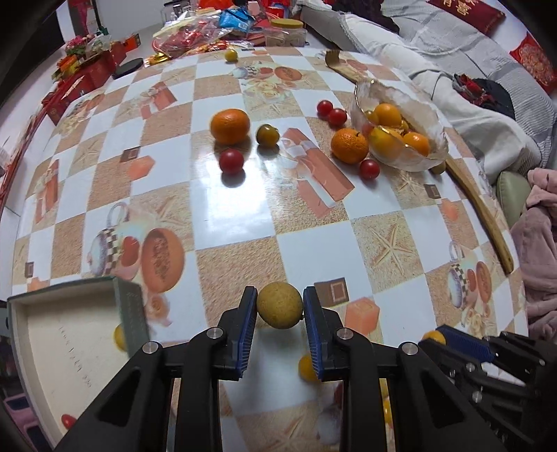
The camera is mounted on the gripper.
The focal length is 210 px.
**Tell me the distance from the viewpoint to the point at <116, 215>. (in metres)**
0.158 metres.

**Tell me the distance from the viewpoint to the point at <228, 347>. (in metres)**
0.074 metres.

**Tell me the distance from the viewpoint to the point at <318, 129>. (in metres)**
0.211 metres.

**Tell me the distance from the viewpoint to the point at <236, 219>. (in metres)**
0.167 metres.

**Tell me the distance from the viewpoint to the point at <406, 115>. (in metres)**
0.219 metres.

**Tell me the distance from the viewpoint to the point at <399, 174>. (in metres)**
0.204 metres.

